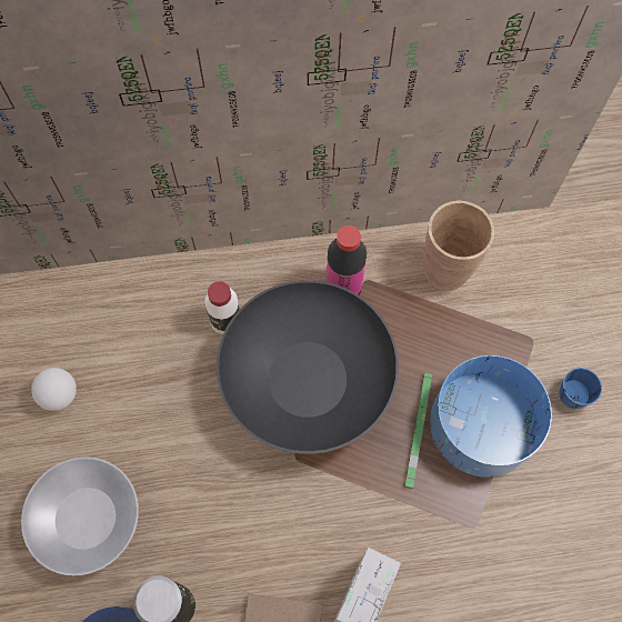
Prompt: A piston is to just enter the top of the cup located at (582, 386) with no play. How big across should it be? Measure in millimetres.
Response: 48 millimeters

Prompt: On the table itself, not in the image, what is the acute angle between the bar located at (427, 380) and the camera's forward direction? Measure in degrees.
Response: 11 deg

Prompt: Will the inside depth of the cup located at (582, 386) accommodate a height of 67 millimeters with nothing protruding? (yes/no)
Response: No

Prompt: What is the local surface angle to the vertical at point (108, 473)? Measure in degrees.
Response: 47 deg

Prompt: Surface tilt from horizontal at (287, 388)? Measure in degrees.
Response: 0 deg

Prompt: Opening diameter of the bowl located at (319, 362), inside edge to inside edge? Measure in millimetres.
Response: 227 millimeters

